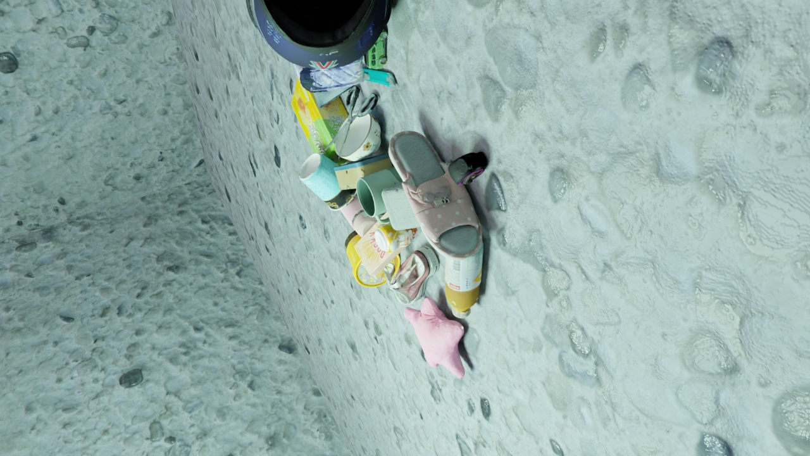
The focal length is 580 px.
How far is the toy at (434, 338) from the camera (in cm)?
127.9
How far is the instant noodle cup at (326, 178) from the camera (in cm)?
140.9
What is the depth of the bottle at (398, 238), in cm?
121.0
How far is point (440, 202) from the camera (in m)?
0.997
